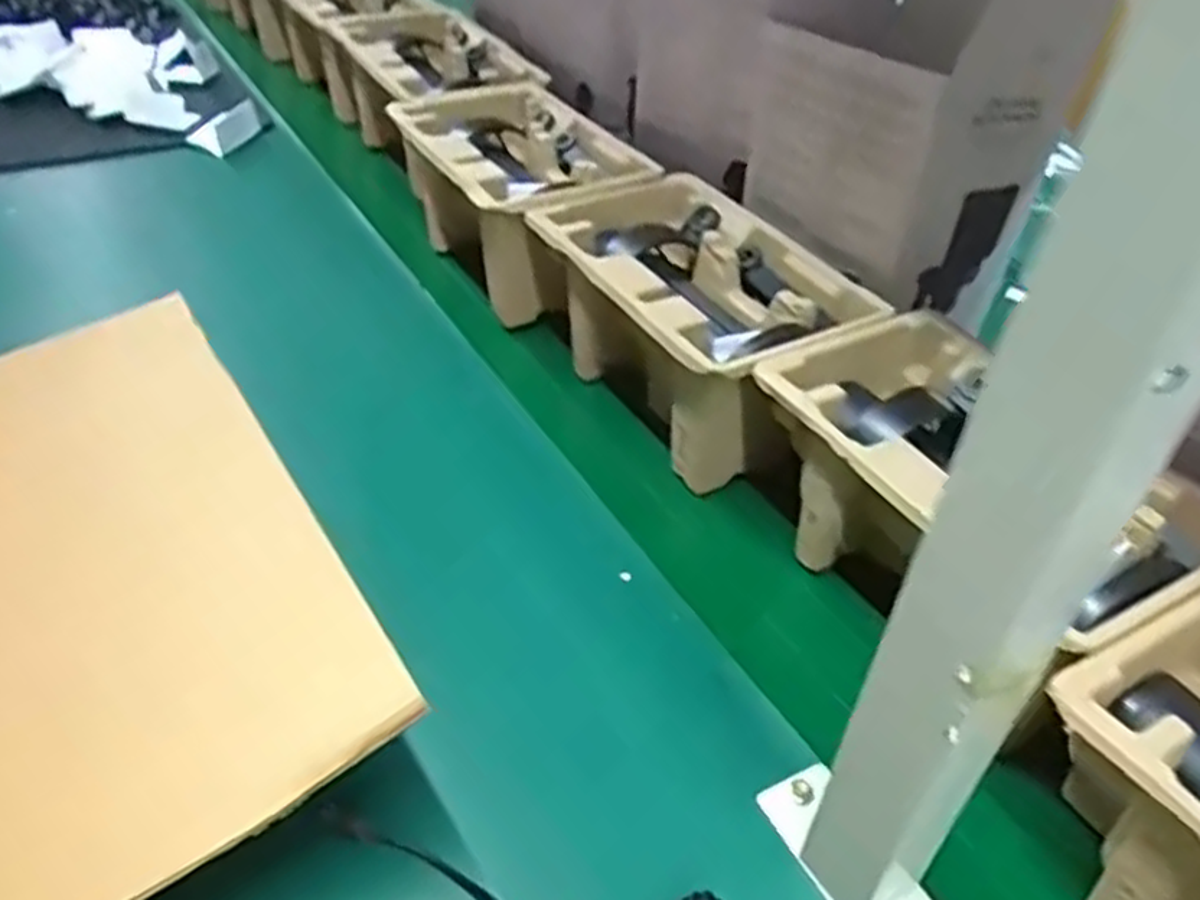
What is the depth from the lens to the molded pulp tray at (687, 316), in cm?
65.2
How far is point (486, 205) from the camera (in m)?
0.733
